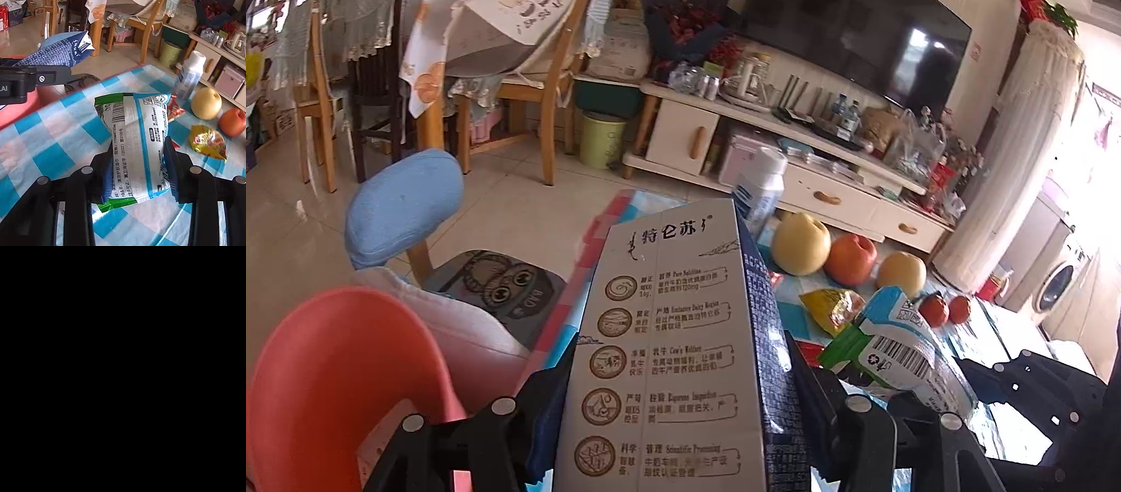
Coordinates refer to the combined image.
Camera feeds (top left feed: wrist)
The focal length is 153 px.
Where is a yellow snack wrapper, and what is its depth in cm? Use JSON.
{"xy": [208, 141], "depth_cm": 29.4}
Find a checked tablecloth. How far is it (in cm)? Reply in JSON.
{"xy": [44, 139], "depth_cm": 22.6}
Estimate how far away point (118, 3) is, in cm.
119.0
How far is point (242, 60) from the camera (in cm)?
113.9
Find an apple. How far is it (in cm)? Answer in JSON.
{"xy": [233, 122], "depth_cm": 32.5}
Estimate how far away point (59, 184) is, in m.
0.065
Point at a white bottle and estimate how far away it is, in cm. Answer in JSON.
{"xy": [190, 76], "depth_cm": 36.8}
